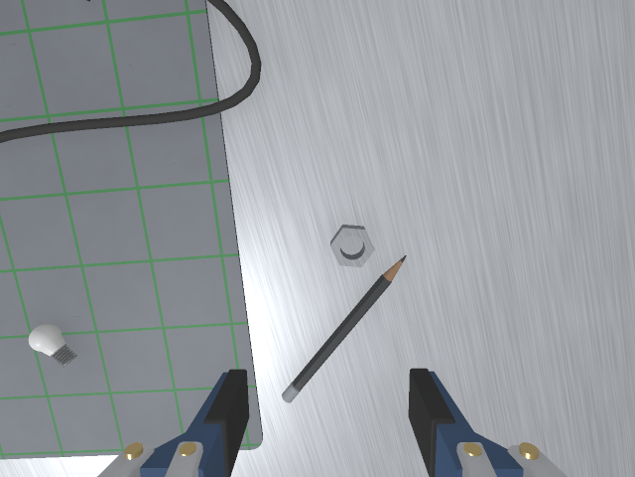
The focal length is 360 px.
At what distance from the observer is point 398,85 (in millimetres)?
227

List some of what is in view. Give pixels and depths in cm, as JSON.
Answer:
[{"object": "pencil", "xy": [341, 332], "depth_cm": 25.5}, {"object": "bulb", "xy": [51, 343], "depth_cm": 25.6}, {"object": "nut", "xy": [356, 257], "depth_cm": 24.1}]

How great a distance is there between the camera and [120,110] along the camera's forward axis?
0.235m

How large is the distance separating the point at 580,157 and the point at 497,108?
0.208ft

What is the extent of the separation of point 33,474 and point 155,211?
10.15 inches

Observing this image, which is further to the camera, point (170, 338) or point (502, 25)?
point (170, 338)

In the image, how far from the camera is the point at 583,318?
25.4cm

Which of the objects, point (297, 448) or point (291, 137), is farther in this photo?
point (297, 448)

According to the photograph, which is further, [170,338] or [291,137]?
[170,338]

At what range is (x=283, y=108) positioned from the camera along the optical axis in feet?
0.765

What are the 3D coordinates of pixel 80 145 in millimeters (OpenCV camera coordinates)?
(-159, -62, 241)

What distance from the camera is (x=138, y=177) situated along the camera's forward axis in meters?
0.244

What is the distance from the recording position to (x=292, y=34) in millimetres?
224

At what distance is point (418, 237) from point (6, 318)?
0.310 meters

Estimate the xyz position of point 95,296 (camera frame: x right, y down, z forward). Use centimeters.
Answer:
(-16.3, 4.3, 26.3)

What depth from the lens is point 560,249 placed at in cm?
24.5

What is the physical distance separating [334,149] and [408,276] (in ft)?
0.333

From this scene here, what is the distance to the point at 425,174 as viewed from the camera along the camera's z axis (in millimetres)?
238
